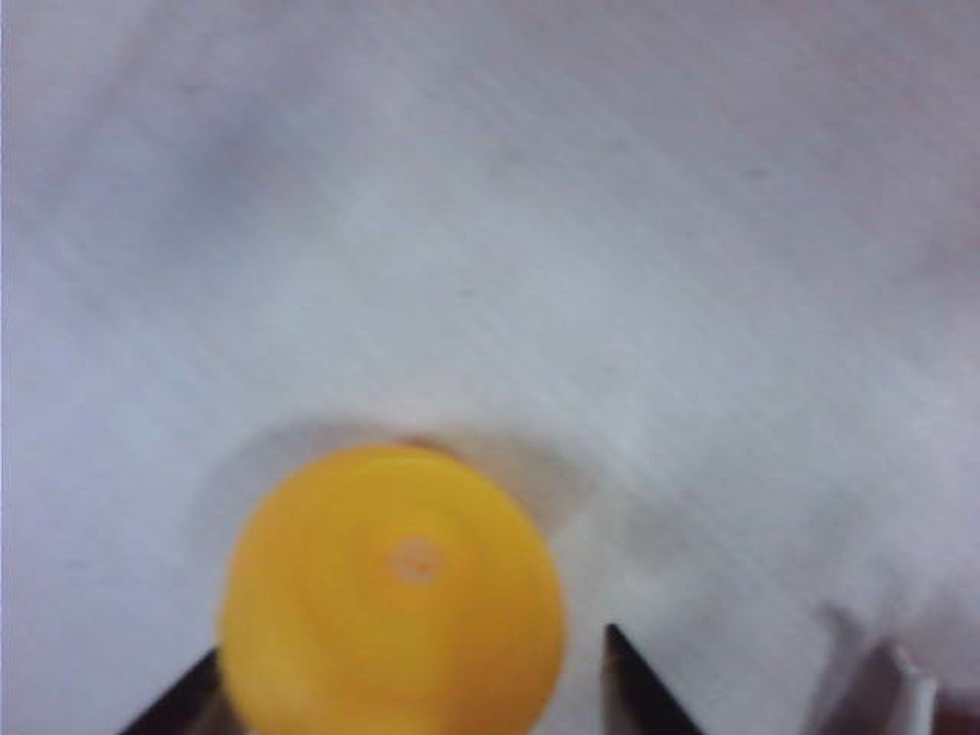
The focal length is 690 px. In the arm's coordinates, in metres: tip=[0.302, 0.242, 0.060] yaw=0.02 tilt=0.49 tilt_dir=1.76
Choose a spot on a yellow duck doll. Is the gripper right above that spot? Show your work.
Yellow duck doll: at (394, 588)
Spot straight below the gripper: (433, 636)
Error right in the image ≈ -0.004 m
Error up in the image ≈ 0.009 m
Image right, in the arm's axes = (cos(yaw), sin(yaw)) = (cos(0.02), sin(0.02)) = (1.000, 0.020)
Image up, in the arm's axes = (-sin(yaw), cos(yaw)) = (-0.020, 1.000)
Move = error right × image right + error up × image up = -0.004 × (1.000, 0.020) + 0.009 × (-0.020, 1.000) = (-0.004, 0.009) m
Goal = tip + move = (0.302, 0.242) + (-0.004, 0.009) = (0.298, 0.251) m
Distance to move = √((-0.004)² + 0.009²) = 0.010 m
Lined up (within 0.02 m)? 0.010 < 0.02, so yes
